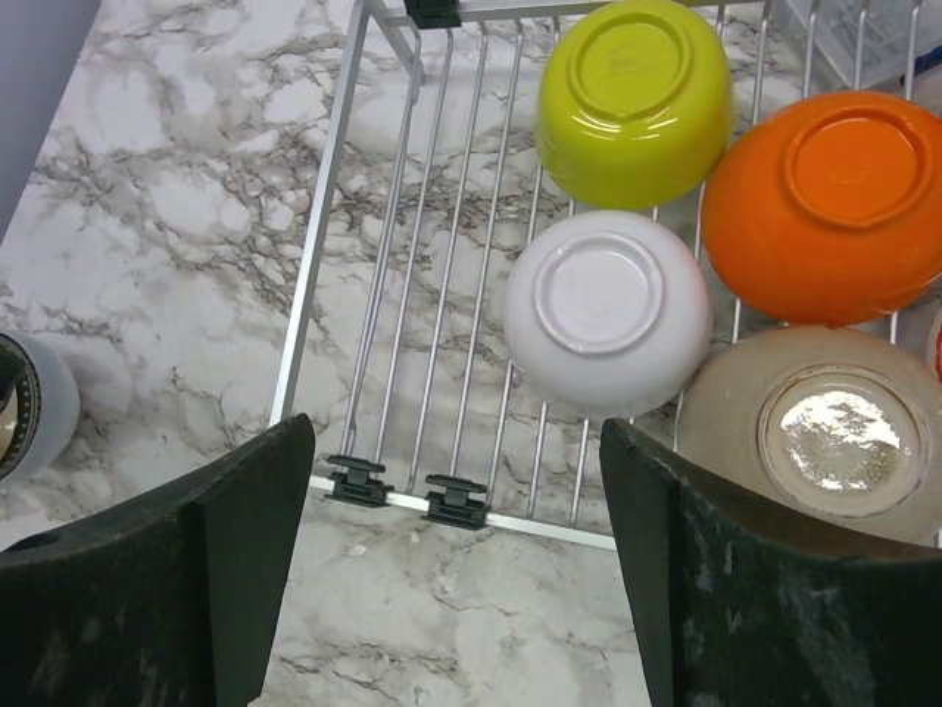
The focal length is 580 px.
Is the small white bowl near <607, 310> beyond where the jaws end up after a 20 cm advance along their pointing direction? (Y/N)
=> N.
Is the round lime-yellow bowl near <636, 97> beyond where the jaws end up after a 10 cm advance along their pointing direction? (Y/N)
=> Y.
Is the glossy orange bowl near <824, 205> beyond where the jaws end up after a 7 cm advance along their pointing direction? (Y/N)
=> Y.
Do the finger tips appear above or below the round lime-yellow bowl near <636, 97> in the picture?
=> The finger tips appear below the round lime-yellow bowl near <636, 97> in the picture.
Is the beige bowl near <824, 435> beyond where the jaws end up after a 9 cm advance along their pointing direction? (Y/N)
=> N.
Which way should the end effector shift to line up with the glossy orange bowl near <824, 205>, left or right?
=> Right for the glossy orange bowl near <824, 205>.
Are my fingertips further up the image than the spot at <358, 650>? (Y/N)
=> Y.
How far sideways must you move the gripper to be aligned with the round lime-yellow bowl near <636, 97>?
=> Approximately 0.086 m to the right.
